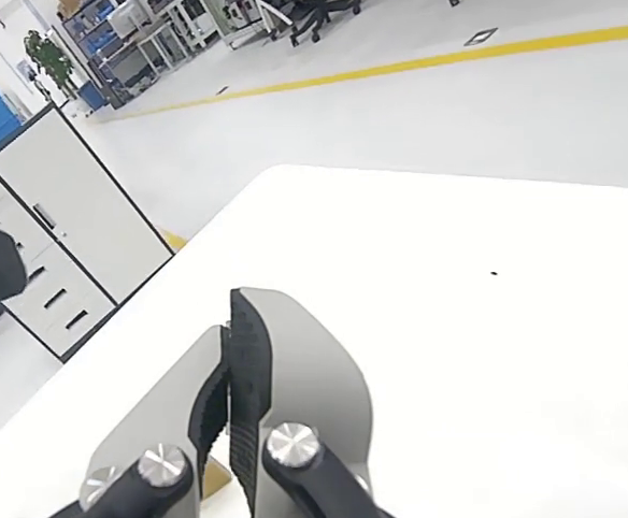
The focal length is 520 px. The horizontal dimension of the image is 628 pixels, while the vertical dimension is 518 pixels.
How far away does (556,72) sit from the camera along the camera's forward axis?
2120mm

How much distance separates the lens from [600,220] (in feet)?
1.194

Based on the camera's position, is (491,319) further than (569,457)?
Yes

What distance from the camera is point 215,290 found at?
536 millimetres

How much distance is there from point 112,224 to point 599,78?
1819 mm

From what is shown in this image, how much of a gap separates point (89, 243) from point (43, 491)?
1.773 metres

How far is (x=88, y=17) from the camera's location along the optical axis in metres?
5.373

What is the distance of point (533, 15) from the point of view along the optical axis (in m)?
2.576

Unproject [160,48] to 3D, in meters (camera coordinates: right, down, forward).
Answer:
(-1.707, -2.448, 5.956)

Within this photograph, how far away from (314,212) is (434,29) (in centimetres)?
288.6

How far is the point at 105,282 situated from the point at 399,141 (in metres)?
1.376

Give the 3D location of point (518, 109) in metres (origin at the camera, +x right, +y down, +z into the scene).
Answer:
(0.718, -0.527, 2.050)

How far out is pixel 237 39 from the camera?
5.686m

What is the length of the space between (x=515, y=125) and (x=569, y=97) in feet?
0.587

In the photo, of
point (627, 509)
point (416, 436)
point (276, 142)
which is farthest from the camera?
point (276, 142)

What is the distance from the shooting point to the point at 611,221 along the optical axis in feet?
1.177

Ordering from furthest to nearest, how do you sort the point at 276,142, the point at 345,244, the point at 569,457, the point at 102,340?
the point at 276,142 > the point at 102,340 > the point at 345,244 > the point at 569,457

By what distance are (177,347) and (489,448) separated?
0.308m

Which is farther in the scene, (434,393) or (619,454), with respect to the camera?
(434,393)

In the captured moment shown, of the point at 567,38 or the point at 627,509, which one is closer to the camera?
the point at 627,509

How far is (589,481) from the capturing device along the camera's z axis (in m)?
0.244

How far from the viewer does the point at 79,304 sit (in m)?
2.049

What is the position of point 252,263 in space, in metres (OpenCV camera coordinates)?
(-0.059, 0.002, 0.541)
